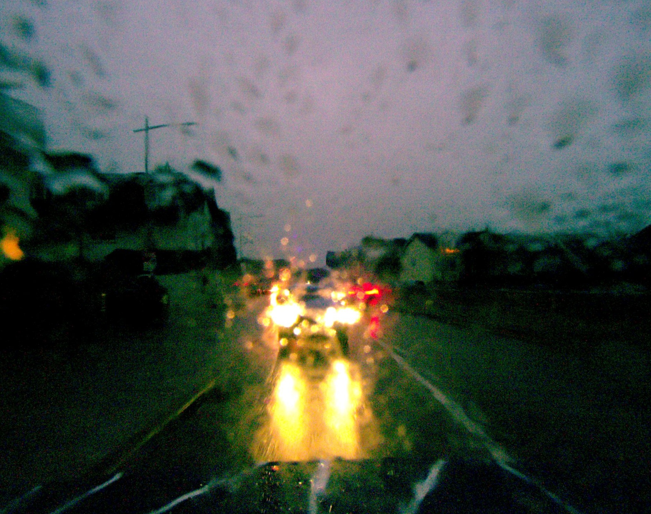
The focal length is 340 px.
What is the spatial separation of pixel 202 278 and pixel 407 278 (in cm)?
4432

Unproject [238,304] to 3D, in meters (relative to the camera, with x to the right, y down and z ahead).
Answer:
(-5.70, 3.15, 22.48)

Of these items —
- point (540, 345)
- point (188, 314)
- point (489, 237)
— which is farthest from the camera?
point (489, 237)

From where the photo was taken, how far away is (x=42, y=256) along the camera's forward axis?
23.7 meters

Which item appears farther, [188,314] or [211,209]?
[211,209]

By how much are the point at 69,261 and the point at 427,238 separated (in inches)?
1839

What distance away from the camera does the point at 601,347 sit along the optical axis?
279 inches

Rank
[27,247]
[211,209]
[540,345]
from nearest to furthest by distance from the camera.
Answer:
[540,345]
[27,247]
[211,209]

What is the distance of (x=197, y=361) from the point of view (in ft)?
24.0

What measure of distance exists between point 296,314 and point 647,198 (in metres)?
20.9

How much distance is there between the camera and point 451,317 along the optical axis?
13518 mm

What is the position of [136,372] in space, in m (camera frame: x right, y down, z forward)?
(-3.54, 2.18, 6.31)

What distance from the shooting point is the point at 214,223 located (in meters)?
34.7

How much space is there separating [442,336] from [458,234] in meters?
52.7

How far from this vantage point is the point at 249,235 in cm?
3478

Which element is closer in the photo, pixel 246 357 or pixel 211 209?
pixel 246 357

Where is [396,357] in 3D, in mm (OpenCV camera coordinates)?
(1584, 2248, 7524)

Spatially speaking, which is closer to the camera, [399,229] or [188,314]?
[188,314]

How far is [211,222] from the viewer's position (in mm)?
34433

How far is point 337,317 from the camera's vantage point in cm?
855

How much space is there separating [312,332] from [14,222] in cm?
1329

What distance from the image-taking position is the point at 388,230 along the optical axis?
3003 inches

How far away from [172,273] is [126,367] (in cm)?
1630
